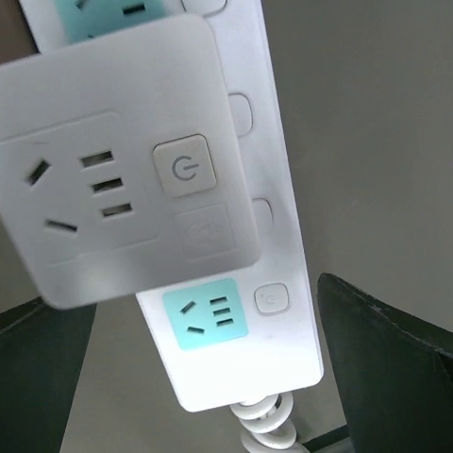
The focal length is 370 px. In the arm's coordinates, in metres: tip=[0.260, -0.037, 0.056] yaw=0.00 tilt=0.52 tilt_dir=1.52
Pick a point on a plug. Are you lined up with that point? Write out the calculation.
Plug: at (103, 160)
Spot straight below the gripper: (205, 239)
Gap right in the image ≈ -0.025 m
Gap up in the image ≈ 0.056 m
Image right, in the arm's axes = (cos(yaw), sin(yaw)) = (cos(0.00), sin(0.00)) = (1.000, 0.000)
Image up, in the arm's axes = (-sin(yaw), cos(yaw)) = (0.000, 1.000)
Move = gap right × image right + gap up × image up = -0.025 × (1.000, 0.000) + 0.056 × (0.000, 1.000) = (-0.025, 0.056) m
Goal = tip + move = (0.260, -0.037) + (-0.025, 0.056) = (0.235, 0.019) m
Distance to move = √((-0.025)² + 0.056²) = 0.061 m
Lined up (within 0.02 m)? 0.061 ≥ 0.02, so no
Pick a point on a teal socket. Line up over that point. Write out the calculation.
Teal socket: at (211, 316)
Spot straight below the gripper: (205, 239)
Gap right in the image ≈ 0.002 m
Gap up in the image ≈ -0.026 m
Image right, in the arm's axes = (cos(yaw), sin(yaw)) = (cos(0.00), sin(0.00)) = (1.000, 0.000)
Image up, in the arm's axes = (-sin(yaw), cos(yaw)) = (0.000, 1.000)
Move = gap right × image right + gap up × image up = 0.002 × (1.000, 0.000) + (-0.026) × (0.000, 1.000) = (0.002, -0.026) m
Goal = tip + move = (0.260, -0.037) + (0.002, -0.026) = (0.262, -0.063) m
Distance to move = √(0.002² + (-0.026)²) = 0.026 m
Lined up before the move (within 0.02 m)? 0.026 ≥ 0.02, so no
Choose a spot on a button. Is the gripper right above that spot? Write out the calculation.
Button: at (185, 168)
Spot straight below the gripper: (205, 239)
Gap right in the image ≈ -0.006 m
Gap up in the image ≈ 0.054 m
Image right, in the arm's axes = (cos(yaw), sin(yaw)) = (cos(0.00), sin(0.00)) = (1.000, 0.000)
Image up, in the arm's axes = (-sin(yaw), cos(yaw)) = (0.000, 1.000)
Move = gap right × image right + gap up × image up = -0.006 × (1.000, 0.000) + 0.054 × (0.000, 1.000) = (-0.006, 0.054) m
Goal = tip + move = (0.260, -0.037) + (-0.006, 0.054) = (0.254, 0.017) m
Distance to move = √((-0.006)² + 0.054²) = 0.054 m
Lined up (within 0.02 m)? 0.054 ≥ 0.02, so no
